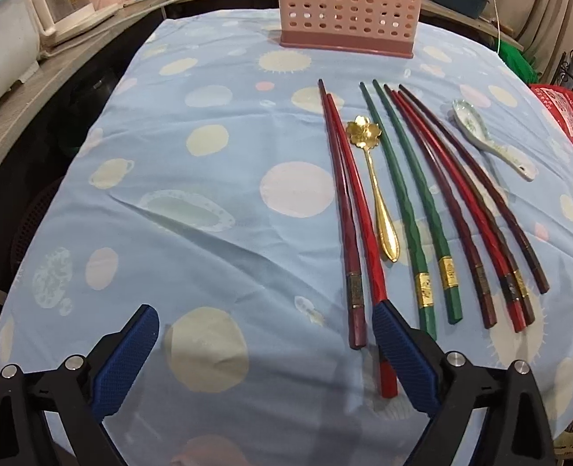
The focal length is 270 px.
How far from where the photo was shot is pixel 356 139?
19.4cm

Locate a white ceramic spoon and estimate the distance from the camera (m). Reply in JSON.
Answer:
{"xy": [489, 144], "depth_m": 0.194}

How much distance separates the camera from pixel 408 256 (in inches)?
5.87

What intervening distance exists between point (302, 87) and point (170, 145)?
0.137m

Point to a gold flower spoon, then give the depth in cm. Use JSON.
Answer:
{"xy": [377, 186], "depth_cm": 17.4}

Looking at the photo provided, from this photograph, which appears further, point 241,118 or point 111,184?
point 241,118

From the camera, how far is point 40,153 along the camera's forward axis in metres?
0.407

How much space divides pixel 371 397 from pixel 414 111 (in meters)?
0.235

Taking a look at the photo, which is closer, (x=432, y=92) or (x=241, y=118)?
(x=241, y=118)

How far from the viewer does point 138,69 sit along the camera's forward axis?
294 mm

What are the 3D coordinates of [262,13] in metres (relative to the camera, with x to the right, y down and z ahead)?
(-0.035, -0.416, 0.389)

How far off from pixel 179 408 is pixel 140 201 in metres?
0.138

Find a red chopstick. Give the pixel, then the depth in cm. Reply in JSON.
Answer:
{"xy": [363, 226], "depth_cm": 15.7}

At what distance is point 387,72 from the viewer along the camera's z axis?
25.5 centimetres

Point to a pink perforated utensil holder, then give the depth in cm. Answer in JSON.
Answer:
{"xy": [347, 6], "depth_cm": 23.3}

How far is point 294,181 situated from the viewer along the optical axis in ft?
0.578

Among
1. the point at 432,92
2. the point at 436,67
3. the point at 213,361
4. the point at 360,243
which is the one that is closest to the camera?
the point at 213,361

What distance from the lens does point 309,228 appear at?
159 millimetres

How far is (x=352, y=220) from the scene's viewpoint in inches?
6.31

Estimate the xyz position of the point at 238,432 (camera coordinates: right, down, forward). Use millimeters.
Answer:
(-21, 97, 104)

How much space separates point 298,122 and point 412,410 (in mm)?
214
